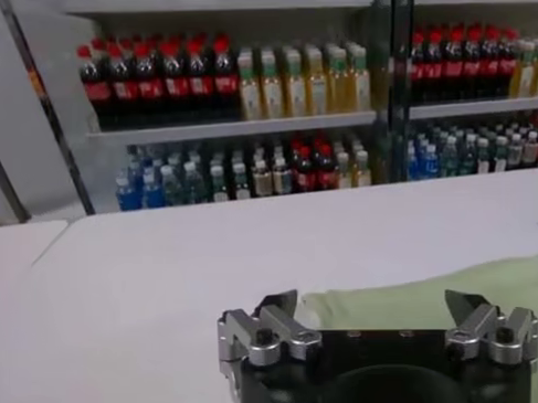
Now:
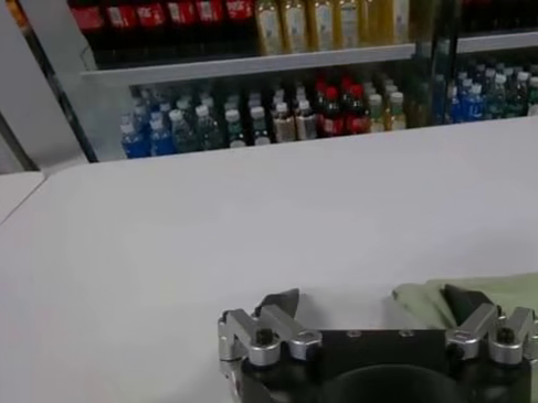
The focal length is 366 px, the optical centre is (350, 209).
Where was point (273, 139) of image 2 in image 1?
[252, 191]
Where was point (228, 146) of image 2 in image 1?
[212, 197]
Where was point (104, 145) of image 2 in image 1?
[100, 196]
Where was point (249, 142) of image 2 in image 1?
[231, 194]
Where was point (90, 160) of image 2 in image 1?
[87, 210]
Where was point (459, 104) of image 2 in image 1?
[416, 161]
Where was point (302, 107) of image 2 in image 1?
[278, 164]
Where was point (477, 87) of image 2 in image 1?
[432, 147]
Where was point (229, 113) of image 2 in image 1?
[214, 168]
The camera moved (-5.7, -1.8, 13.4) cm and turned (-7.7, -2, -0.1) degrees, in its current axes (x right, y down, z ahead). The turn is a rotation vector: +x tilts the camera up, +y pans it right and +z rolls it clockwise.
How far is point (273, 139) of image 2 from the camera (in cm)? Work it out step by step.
In image 1: (252, 191)
Lens distortion: small
With the camera's turn undone = (252, 191) rotated by (7.7, 2, 0.1) degrees = (264, 141)
Parallax in x = 264 − 273 = -9 px, too small to triangulate
Depth ≈ 113.2 cm
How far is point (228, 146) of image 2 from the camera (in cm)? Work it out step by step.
In image 1: (212, 197)
Lens distortion: small
With the camera's turn undone = (212, 197) rotated by (7.7, 2, 0.1) degrees = (225, 147)
Parallax in x = 225 − 228 = -3 px, too small to triangulate
Depth ≈ 111.6 cm
